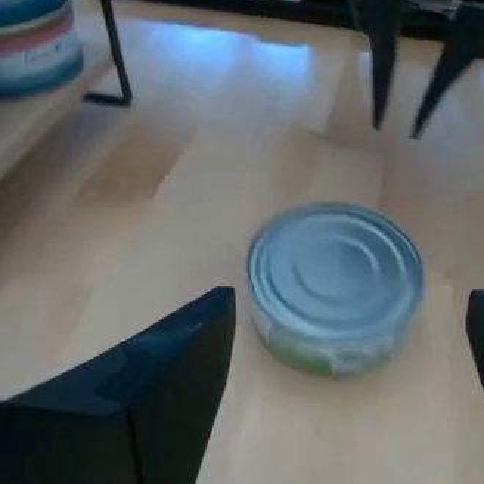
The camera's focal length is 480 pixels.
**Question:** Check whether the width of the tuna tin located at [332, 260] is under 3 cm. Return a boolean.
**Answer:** false

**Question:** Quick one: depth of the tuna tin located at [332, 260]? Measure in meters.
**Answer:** 0.228 m

